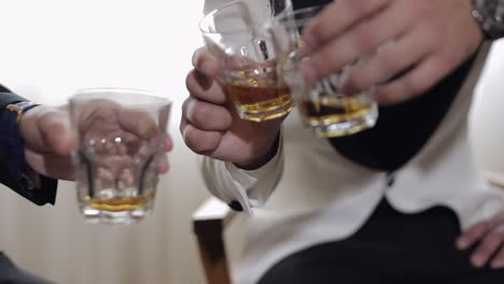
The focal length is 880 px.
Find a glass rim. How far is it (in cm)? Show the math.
Location: (119, 91)
Endpoints: (73, 91), (171, 100)
Size in pixels = sqrt((171 - 73)^2 + (100 - 91)^2) = 98 px
Real size ≈ 8.4 cm
Depth = focal length * real size / size in pixels = 880 * 8.4 / 98 = 75.4 cm
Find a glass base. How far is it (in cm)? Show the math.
Location: (113, 216)
Endpoints: (84, 215), (150, 214)
Size in pixels = sqrt((150 - 84)^2 + (215 - 214)^2) = 66 px
Real size ≈ 5.7 cm
Depth = focal length * real size / size in pixels = 880 * 5.7 / 66 = 76.0 cm
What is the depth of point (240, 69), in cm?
85.6
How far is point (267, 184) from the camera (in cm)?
115.5
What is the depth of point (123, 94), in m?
0.79
